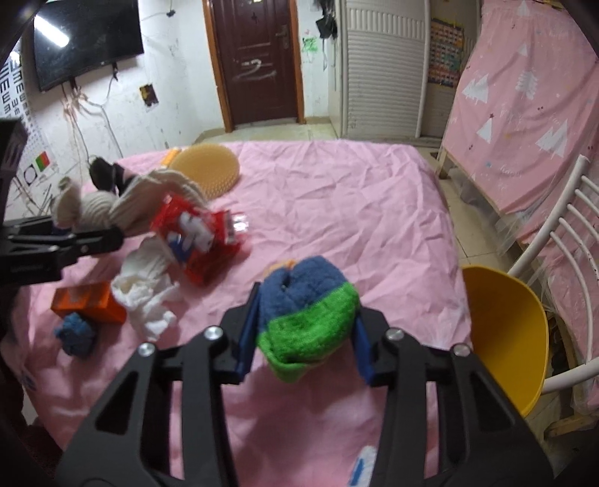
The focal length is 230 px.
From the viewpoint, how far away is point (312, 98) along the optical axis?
7.037 ft

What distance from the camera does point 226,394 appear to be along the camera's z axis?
0.309ft

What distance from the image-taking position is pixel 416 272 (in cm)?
13.4

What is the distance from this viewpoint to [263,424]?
85 mm

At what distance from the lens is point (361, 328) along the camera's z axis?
0.085m

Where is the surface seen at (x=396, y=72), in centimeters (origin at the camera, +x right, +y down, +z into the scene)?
(75.4, -132.4, 140.7)

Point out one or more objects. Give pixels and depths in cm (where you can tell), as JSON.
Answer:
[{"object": "red snack wrapper", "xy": [195, 232], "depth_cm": 14.4}, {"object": "small blue fuzzy ball", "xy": [75, 331]}, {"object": "yellow plastic bin", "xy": [502, 337]}, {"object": "white chair", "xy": [544, 239]}]

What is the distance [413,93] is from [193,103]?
2213 millimetres

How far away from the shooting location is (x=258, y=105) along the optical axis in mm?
2198

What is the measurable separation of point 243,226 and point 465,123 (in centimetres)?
154.5

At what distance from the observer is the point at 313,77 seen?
1.956 meters

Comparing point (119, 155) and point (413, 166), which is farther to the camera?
point (119, 155)

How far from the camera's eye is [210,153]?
216 mm

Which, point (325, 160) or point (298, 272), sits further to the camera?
point (325, 160)

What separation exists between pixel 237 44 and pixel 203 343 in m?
2.605

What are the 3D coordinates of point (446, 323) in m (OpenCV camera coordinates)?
(0.083, 0.050, 0.108)

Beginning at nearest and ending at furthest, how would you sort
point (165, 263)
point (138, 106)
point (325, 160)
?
point (165, 263) → point (325, 160) → point (138, 106)

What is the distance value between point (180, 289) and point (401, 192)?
0.192 meters
